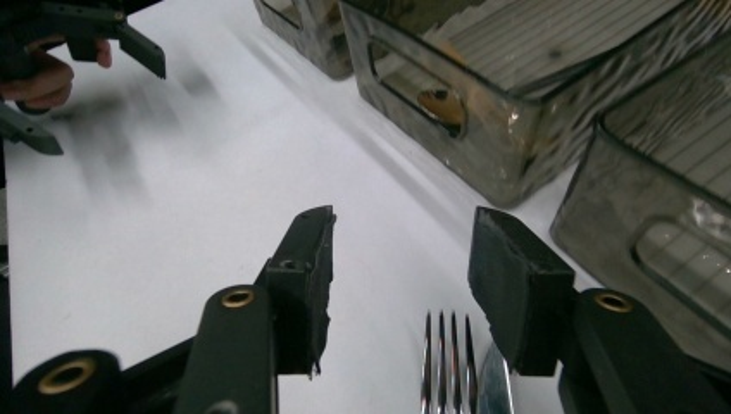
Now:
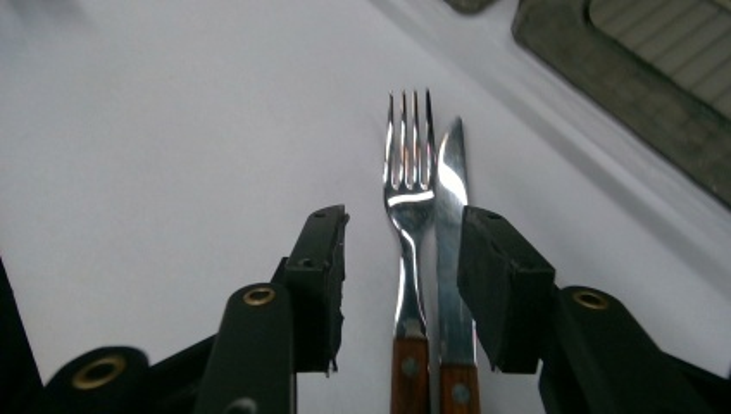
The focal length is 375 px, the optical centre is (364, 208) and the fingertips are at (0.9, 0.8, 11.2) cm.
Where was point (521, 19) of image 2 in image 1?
[559, 223]
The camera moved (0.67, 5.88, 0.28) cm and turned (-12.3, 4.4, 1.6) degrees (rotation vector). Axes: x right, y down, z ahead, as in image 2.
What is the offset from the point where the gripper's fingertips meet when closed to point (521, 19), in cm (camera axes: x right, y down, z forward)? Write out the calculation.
Match in image 1: (559, 223)
Lens distortion: small
Without the rotation = (559, 223) rotated by (12.3, -4.4, -1.6) degrees = (526, 138)
Shift in y = 138 - 19 = 119 px
Pixels from centre = 138 - 208 = -70 px
Depth = (focal length * move down - pixels from centre * move ahead) / shift = (375 * 5.88 - (-70) * 0.28) / 119 = (2205 - (-19.6)) / 119 = 2224.6 / 119 = 18.7 cm
Right of the camera = (x - centre x) * depth / focal length = (521 - 364) * 18.7 / 375 = 7.8 cm
Down from the camera = (y - centre y) * depth / focal length = (19 - 208) * 18.7 / 375 = -9.4 cm
From the fingertips = (right, down, depth) - fingertips = (7.8, -9.4, 18.7) - (0.9, 0.8, 11.2) = (6.9, -10.2, 7.5) cm
Between the fingers? no
